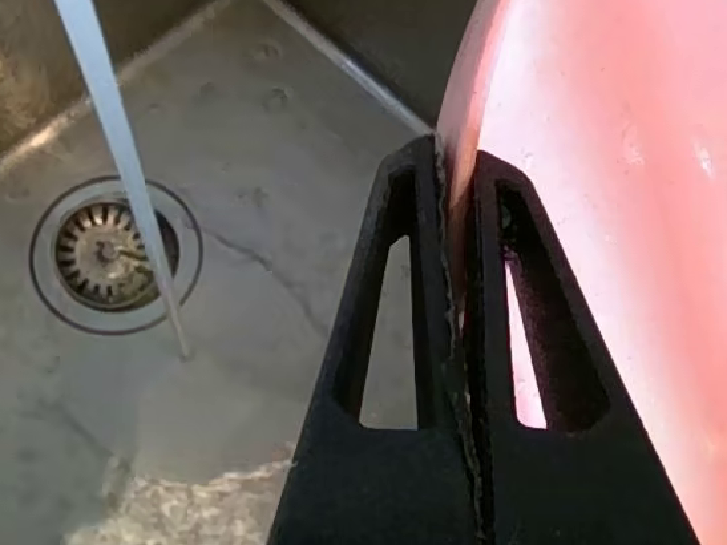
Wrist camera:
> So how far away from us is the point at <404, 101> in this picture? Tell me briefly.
The distance between the lens and the point at <404, 101> is 682 millimeters.
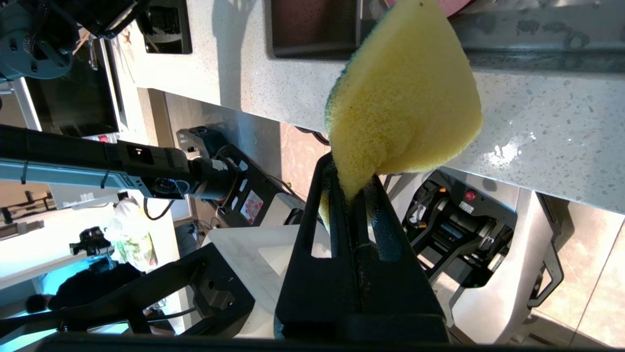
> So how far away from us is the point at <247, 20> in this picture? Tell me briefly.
The distance between the lens and the point at <247, 20> is 532 millimeters.
